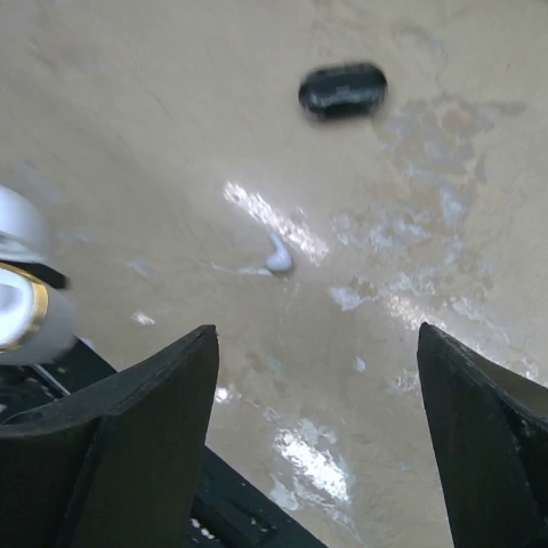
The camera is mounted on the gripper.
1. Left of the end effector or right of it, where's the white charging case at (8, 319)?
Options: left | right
left
